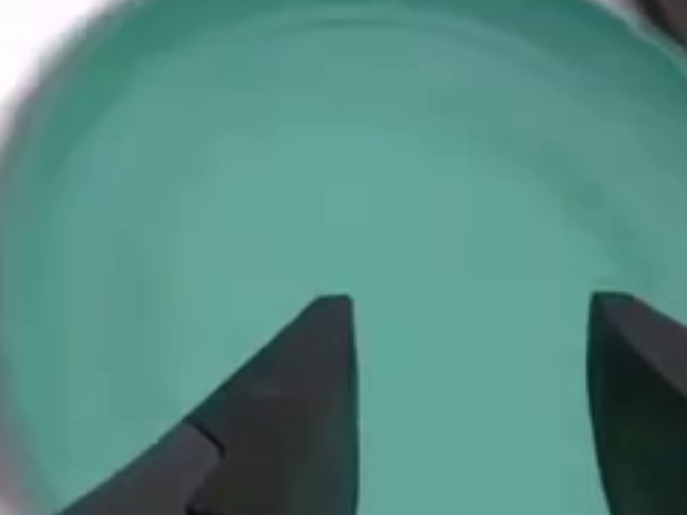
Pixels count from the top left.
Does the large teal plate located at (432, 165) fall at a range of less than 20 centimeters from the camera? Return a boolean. false
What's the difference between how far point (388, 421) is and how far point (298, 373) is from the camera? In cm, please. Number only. 18.7
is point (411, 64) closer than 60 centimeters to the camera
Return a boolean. true
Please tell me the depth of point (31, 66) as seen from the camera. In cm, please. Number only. 30.3
